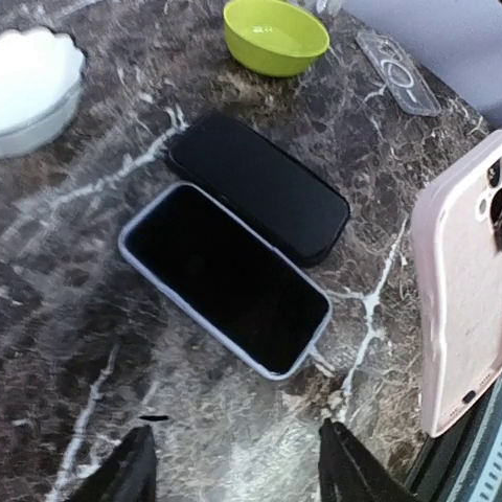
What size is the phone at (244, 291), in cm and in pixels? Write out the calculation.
Actual size ≈ 15.1 cm
Endpoints: (145, 208), (309, 346)
Apparent size = √((309 - 145)² + (346 - 208)²) = 214 px
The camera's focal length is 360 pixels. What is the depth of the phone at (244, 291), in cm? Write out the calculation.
Distance = focal length × actual size / apparent size = 360 × 15.1 / 214 = 25.4 cm
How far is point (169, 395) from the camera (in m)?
0.22
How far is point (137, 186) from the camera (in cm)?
26.7
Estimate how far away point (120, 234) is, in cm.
23.8
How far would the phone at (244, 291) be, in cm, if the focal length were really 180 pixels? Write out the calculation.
Distance = focal length × actual size / apparent size = 180 × 15.1 / 214 = 12.7 cm
